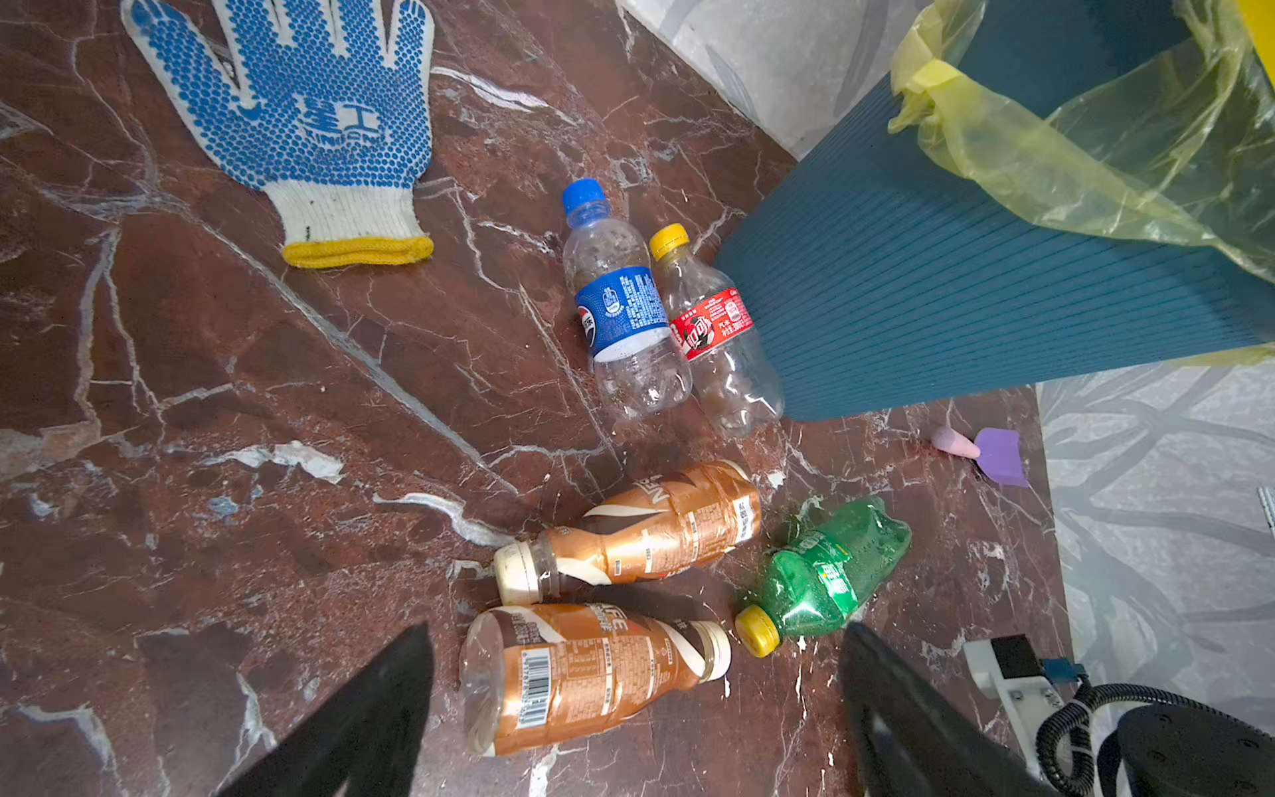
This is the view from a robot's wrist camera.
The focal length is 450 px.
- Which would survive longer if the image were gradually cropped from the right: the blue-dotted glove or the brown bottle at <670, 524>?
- The blue-dotted glove
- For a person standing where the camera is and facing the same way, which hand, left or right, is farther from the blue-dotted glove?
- Right
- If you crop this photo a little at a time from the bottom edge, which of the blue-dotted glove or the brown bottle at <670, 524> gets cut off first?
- The brown bottle
